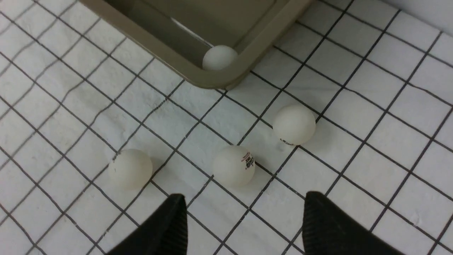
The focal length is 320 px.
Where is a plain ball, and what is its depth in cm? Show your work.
Position in the image: (131, 165)
Opposite edges: (119, 186), (142, 151)
Span in the image = √((142 − 119)² + (186 − 151)²) = 42 px
True span ≈ 3.3 cm
Distance = focal length × true span ÷ span in the image = 320 × 3.3 ÷ 42 = 25.1 cm
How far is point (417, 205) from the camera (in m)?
0.24
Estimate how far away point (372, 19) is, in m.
0.27
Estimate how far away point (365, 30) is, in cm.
26.7
